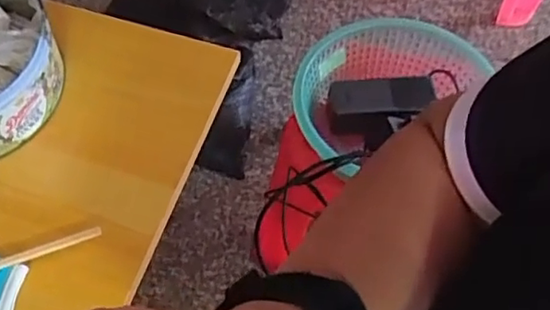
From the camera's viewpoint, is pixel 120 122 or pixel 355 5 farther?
pixel 355 5

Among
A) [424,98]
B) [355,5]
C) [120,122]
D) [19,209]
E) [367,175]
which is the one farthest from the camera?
[355,5]

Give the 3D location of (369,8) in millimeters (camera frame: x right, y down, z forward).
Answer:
(183, -289, 1250)

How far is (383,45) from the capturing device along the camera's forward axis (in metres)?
0.798

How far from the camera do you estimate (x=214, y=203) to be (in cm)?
102.0

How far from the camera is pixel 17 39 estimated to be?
483mm

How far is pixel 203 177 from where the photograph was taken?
40.88 inches

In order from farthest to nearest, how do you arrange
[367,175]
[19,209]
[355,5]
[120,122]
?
[355,5]
[120,122]
[19,209]
[367,175]

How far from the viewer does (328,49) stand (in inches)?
30.84

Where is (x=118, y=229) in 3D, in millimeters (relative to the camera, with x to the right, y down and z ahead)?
(-126, 61, 485)

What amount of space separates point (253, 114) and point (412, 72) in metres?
0.339

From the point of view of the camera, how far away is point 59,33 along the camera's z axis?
571 millimetres

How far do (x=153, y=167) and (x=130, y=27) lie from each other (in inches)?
6.18

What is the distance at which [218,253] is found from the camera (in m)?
0.979

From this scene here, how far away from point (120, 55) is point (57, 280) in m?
0.223

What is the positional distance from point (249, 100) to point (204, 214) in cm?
21.4

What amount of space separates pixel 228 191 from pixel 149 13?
1.045ft

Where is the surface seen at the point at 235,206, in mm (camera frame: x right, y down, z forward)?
(-66, 85, 1018)

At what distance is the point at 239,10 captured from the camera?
0.952 meters

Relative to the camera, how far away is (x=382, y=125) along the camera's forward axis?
0.787 metres

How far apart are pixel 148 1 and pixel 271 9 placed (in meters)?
0.192

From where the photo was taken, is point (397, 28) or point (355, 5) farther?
point (355, 5)

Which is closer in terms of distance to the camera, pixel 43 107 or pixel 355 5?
pixel 43 107
